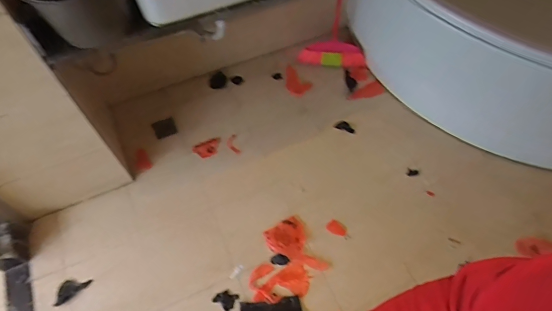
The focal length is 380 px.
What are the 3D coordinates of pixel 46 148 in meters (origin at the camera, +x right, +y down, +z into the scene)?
(-0.812, -0.025, 1.344)

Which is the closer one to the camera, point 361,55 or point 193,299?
point 193,299

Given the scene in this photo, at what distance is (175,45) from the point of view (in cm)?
180.4

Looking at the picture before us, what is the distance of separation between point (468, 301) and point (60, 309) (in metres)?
1.411

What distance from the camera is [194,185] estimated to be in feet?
5.428

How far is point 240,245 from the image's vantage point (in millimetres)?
1510

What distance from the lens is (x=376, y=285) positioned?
147.2 centimetres

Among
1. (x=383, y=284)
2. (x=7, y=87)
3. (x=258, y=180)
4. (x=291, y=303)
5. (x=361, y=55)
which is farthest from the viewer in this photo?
(x=361, y=55)

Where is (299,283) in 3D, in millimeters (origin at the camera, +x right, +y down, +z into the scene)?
(87, 471, 1397)

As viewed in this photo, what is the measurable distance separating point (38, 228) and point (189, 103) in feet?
2.949

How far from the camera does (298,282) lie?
1399 mm

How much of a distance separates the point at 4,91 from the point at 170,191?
2.297ft

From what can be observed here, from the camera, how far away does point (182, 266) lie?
143.4cm

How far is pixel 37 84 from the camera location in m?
1.151

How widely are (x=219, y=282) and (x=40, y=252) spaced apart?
707 mm

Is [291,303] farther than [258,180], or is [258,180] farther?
[258,180]

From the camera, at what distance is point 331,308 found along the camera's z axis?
136.2cm

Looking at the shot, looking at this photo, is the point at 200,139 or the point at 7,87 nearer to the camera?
the point at 7,87

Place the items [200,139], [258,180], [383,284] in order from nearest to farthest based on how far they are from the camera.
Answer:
[383,284] < [258,180] < [200,139]

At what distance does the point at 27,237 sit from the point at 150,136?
2.135 ft

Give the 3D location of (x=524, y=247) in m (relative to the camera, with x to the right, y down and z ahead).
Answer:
(1.186, 0.436, 1.808)

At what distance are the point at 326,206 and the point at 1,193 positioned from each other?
124.7 centimetres

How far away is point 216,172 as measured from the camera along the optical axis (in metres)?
1.694
